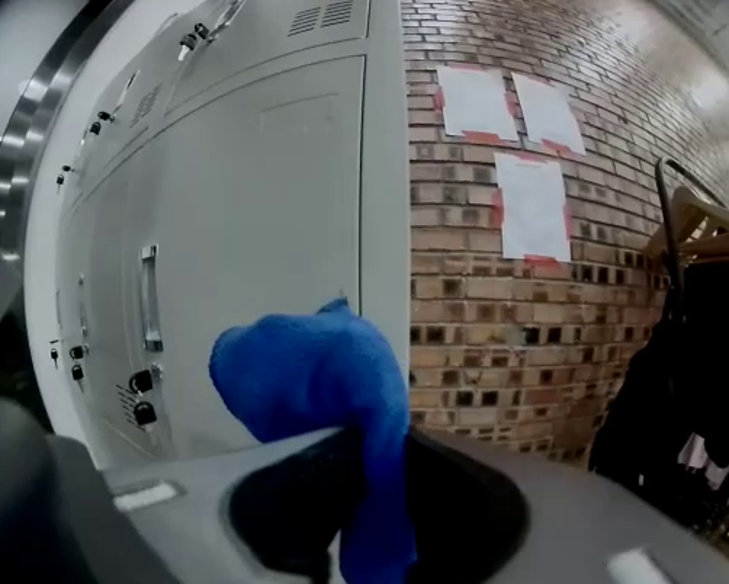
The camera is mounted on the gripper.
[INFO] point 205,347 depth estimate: 6.7 in
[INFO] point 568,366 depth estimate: 18.2 in
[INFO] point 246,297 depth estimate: 6.2 in
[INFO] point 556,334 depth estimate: 18.6 in
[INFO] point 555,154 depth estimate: 18.5 in
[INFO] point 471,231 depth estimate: 20.4 in
